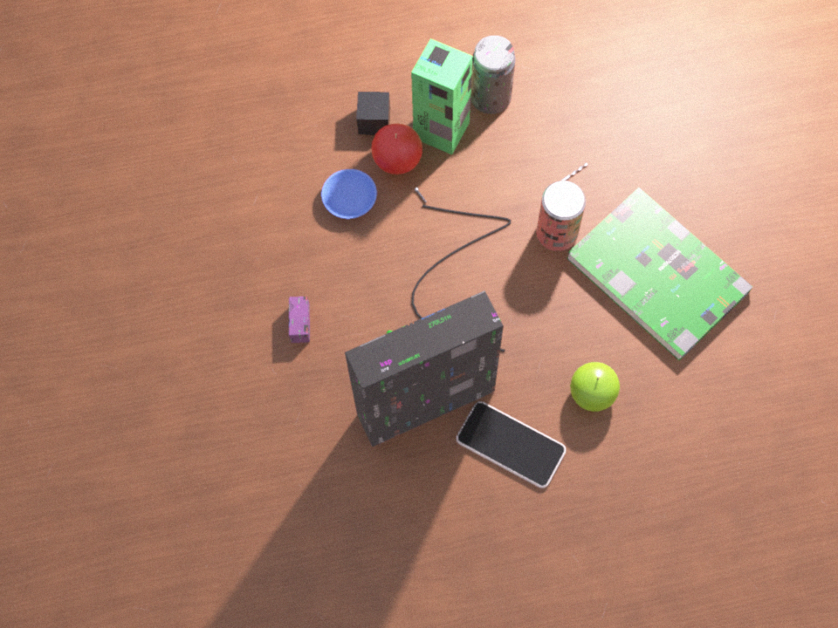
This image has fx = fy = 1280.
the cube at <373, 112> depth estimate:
2.05 m
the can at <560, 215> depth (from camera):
1.90 m
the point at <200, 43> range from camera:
2.16 m
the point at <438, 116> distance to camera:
1.99 m
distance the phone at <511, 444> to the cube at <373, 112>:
0.58 m
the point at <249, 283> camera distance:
2.00 m
